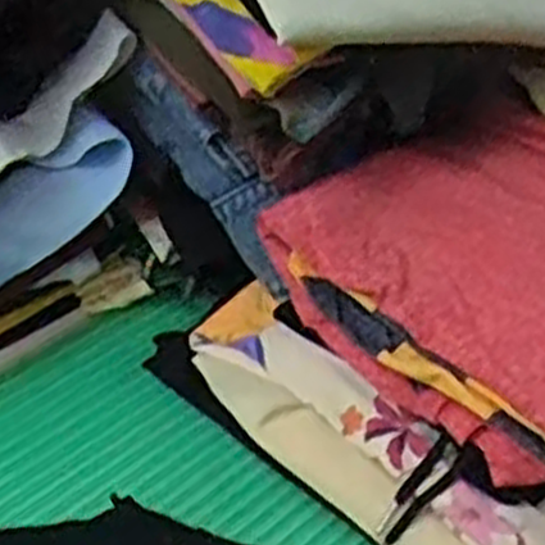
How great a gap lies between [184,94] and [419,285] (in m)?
0.185

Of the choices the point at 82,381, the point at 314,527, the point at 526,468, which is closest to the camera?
the point at 526,468

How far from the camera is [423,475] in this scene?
58.7 cm

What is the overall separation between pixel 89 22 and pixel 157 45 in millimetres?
45

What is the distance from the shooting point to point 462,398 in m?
0.574

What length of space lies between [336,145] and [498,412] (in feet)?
0.654

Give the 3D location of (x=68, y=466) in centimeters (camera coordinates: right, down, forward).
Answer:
(-12.7, 12.1, 64.9)

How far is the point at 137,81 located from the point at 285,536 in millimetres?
296

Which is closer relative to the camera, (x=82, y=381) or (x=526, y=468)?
(x=526, y=468)

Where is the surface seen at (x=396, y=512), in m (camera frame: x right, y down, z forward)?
(0.070, 0.134, 0.588)

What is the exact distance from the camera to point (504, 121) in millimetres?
704

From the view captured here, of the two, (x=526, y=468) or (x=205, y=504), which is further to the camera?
(x=205, y=504)

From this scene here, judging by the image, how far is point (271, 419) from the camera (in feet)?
2.059

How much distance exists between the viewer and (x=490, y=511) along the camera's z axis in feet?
1.886

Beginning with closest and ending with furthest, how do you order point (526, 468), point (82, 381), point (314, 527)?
point (526, 468)
point (314, 527)
point (82, 381)

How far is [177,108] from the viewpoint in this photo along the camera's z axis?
643 millimetres

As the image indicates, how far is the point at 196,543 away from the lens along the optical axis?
0.579m

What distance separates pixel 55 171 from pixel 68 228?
37 mm

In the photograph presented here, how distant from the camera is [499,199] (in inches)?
26.11

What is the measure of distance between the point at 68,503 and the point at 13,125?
9.23 inches

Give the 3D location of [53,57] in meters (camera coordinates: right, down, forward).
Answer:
(-0.137, -0.134, 0.634)

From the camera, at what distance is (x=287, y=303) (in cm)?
66.1
